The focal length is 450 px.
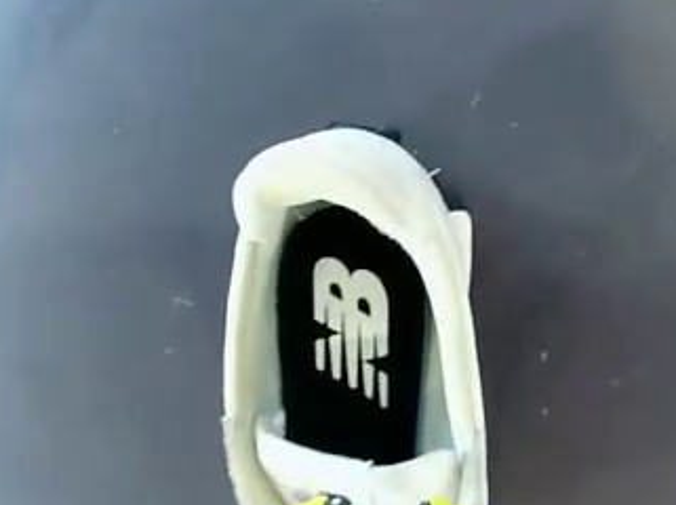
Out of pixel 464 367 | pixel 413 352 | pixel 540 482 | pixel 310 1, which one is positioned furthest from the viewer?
pixel 310 1

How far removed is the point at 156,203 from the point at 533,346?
21.2 cm

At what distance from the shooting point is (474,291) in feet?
0.671

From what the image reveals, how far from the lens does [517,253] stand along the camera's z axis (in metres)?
0.203

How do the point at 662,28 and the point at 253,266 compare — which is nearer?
the point at 253,266

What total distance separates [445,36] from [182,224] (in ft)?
0.564

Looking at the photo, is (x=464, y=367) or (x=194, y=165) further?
(x=194, y=165)

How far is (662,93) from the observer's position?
197 mm

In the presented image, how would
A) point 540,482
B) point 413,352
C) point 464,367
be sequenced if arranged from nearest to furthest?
point 464,367 < point 413,352 < point 540,482

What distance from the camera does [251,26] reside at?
234 millimetres

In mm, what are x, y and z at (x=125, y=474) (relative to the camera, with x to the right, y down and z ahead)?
(-134, 128, 225)

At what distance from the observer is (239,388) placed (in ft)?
0.439

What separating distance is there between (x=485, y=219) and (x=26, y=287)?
0.284 m

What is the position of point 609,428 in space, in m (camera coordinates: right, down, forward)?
(0.142, 0.087, 0.188)

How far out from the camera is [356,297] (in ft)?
0.558

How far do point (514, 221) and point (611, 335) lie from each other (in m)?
0.077

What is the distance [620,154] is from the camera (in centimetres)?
19.9

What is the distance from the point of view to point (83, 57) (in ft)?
0.831

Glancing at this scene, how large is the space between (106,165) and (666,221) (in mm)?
319

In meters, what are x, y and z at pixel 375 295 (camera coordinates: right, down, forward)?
(0.014, 0.016, 0.169)

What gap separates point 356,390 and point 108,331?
0.511 feet

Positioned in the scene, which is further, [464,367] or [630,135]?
[630,135]

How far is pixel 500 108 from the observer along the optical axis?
0.210m
